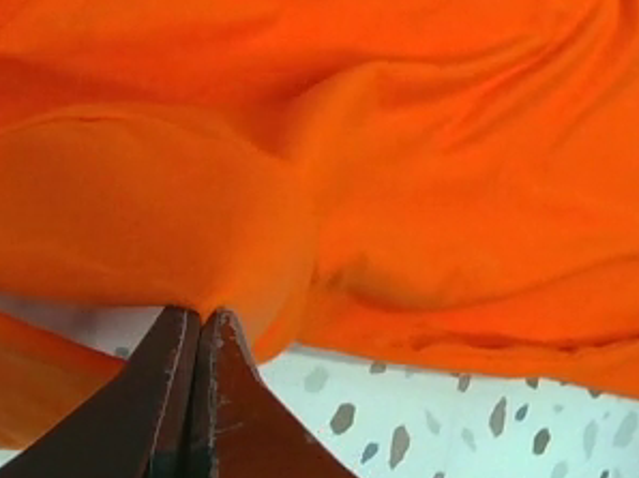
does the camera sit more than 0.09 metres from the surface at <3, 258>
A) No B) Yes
B
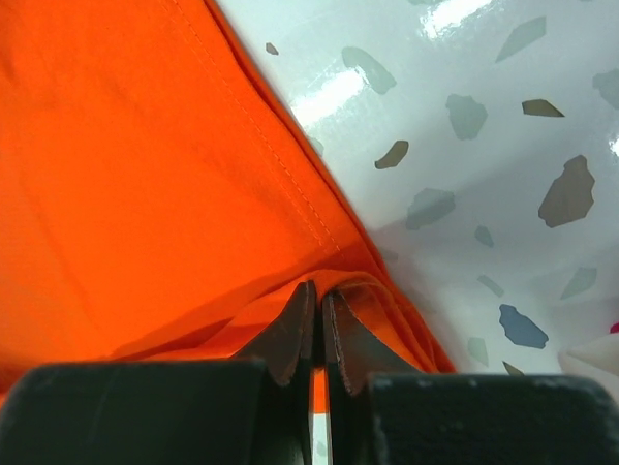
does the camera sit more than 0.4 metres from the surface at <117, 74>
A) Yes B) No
B
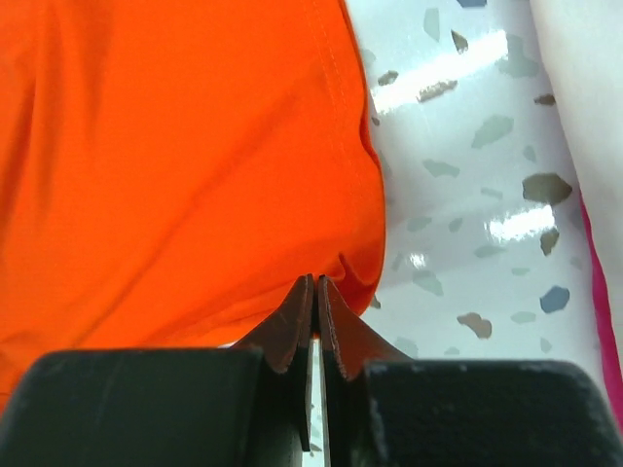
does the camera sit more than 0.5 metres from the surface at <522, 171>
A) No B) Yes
A
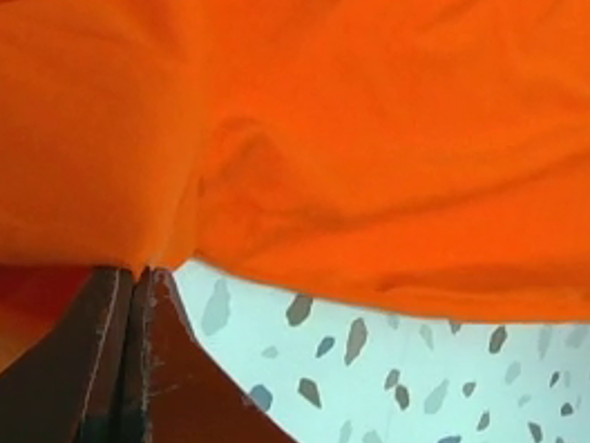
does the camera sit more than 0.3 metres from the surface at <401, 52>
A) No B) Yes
B
